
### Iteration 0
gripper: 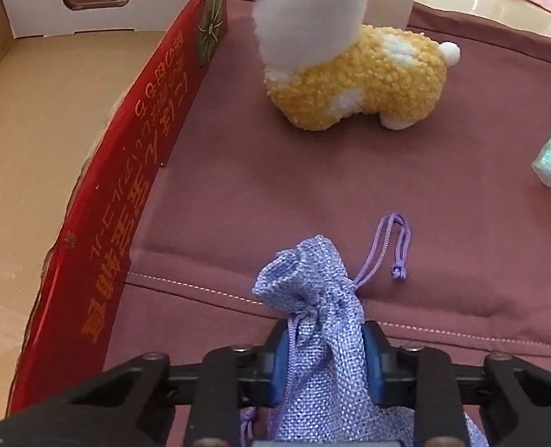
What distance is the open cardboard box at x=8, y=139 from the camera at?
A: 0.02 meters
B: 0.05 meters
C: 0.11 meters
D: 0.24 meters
D
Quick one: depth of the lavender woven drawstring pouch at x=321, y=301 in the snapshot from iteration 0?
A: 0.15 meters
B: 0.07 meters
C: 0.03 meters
A

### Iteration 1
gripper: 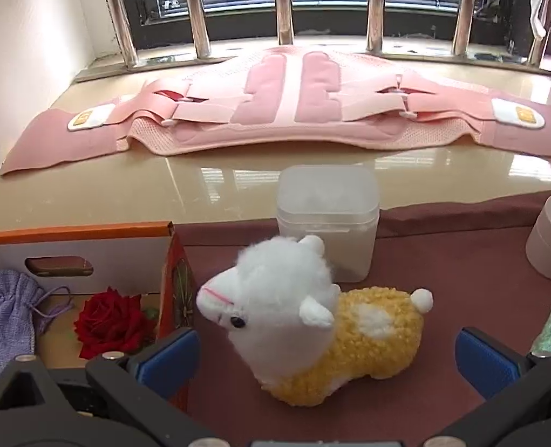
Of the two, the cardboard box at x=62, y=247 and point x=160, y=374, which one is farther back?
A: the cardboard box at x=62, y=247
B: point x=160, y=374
A
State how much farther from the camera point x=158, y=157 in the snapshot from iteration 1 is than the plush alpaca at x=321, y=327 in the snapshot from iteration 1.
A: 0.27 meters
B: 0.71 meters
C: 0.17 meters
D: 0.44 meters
A
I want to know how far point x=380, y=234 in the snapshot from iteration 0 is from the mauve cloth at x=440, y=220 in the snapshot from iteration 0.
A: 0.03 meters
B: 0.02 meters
A
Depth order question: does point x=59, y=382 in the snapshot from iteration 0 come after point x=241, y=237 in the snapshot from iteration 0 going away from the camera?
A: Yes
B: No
B
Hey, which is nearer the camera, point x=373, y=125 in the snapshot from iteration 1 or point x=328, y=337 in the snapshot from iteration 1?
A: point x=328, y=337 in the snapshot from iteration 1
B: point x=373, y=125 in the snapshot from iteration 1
A
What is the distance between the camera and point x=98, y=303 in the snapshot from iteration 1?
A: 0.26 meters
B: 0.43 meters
A
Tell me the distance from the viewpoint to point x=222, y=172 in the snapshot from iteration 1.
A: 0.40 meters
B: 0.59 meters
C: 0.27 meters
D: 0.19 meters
A
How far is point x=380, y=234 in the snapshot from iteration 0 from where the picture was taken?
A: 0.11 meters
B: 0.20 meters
B
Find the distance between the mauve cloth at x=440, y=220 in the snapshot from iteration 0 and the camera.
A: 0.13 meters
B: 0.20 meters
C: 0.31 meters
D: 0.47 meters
B
